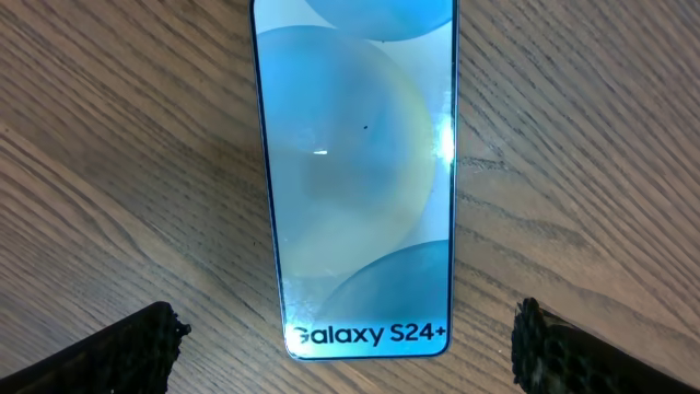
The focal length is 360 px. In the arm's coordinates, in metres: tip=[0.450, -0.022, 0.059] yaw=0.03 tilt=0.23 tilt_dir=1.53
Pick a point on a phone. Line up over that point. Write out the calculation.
Phone: pixel (356, 58)
Going straight down, the gripper lands at: (346, 249)
Gap right in the image ≈ 0.002 m
Gap up in the image ≈ 0.075 m
Image right, in the arm's axes = (cos(yaw), sin(yaw)) = (cos(0.03), sin(0.03)) = (1.000, 0.030)
Image up, in the arm's axes = (-sin(yaw), cos(yaw)) = (-0.030, 1.000)
Move = gap right × image right + gap up × image up = 0.002 × (1.000, 0.030) + 0.075 × (-0.030, 1.000) = (0.000, 0.075) m
New position = tip + move = (0.450, -0.022) + (0.000, 0.075) = (0.450, 0.053) m
Distance to move = √(0.000² + 0.075²) = 0.075 m
Lined up before the move (within 0.02 m)? 0.075 ≥ 0.02, so no
